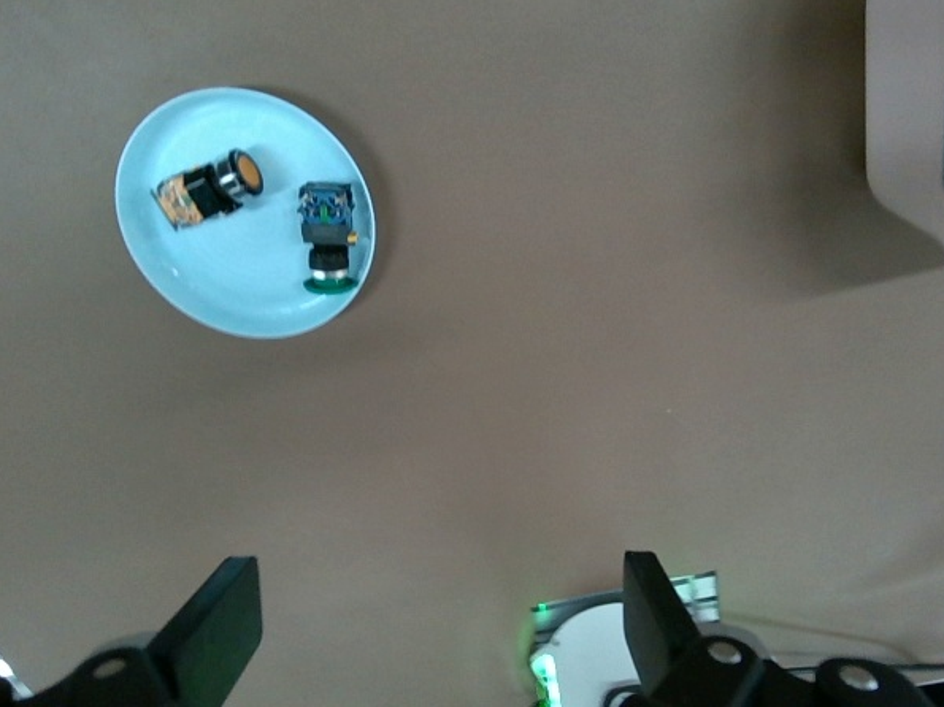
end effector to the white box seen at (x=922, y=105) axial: 0.187 m
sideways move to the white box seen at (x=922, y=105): right 0.251 m
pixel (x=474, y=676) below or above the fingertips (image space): below
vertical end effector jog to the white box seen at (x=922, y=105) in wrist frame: up 0.172 m
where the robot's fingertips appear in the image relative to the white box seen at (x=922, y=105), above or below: below
